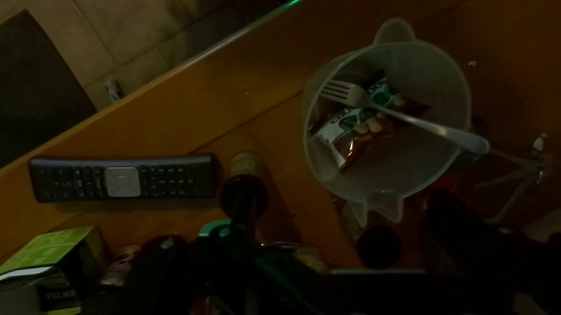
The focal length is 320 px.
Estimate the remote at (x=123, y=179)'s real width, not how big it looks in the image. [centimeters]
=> 4 centimeters
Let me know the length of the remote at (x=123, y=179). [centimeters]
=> 19 centimeters
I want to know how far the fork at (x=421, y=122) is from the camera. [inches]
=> 11 inches
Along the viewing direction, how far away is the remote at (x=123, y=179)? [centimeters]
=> 35 centimeters
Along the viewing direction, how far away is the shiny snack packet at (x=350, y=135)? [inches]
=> 13 inches
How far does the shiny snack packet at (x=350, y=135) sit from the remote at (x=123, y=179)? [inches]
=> 10 inches
